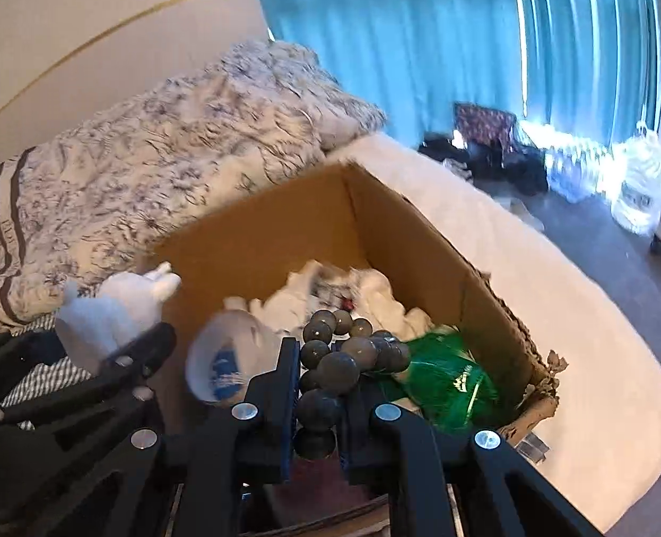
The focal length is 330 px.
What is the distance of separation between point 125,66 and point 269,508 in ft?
4.581

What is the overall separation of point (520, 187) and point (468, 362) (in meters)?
1.610

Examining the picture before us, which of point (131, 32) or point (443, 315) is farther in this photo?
point (131, 32)

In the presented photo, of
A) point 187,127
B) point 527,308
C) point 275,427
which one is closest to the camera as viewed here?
point 275,427

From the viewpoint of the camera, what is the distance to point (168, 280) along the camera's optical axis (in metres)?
0.163

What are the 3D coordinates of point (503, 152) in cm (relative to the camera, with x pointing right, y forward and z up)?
(93.1, 150.0, 61.1)

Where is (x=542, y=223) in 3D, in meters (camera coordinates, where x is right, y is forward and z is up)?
(0.952, 1.240, 0.198)

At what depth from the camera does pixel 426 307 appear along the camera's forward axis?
0.852 feet

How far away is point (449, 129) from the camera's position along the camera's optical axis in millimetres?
1715

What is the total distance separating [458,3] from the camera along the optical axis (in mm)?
1200

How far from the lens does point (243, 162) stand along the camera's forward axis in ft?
1.810

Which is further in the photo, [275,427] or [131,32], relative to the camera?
[131,32]

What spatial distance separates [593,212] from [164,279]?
5.731 ft

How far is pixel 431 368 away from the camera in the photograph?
6.47 inches

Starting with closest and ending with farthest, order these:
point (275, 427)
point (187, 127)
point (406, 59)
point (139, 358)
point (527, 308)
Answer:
point (275, 427), point (139, 358), point (527, 308), point (187, 127), point (406, 59)

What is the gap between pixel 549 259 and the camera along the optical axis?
0.339 meters

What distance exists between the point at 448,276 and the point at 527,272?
20.9 centimetres

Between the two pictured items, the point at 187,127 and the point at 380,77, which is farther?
the point at 380,77

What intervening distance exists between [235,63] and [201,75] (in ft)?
0.316

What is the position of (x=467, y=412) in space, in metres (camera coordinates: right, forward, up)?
(0.071, 0.146, -0.074)

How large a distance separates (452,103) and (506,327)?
185.9 cm

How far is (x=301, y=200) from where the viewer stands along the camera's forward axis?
316 mm

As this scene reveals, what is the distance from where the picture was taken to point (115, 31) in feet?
2.617
